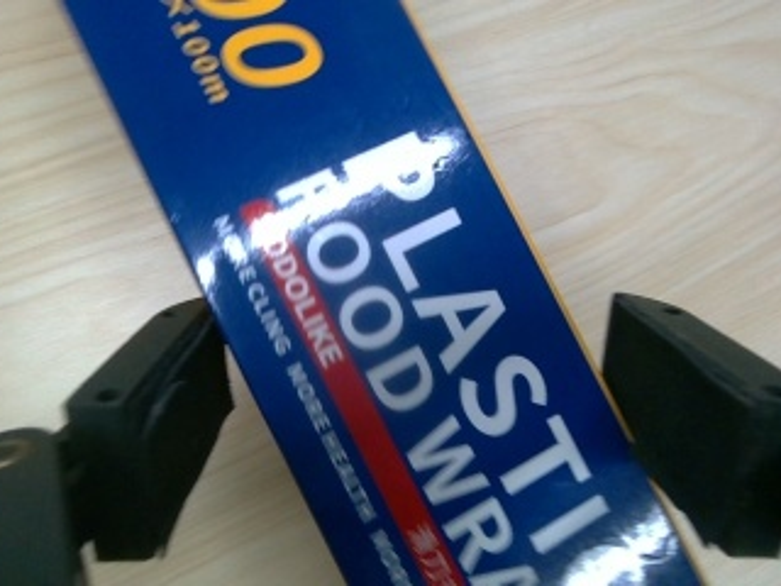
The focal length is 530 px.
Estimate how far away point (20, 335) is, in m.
0.12
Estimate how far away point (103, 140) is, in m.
0.13
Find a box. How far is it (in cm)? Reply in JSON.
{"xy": [423, 379], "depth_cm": 8.3}
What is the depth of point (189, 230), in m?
0.08
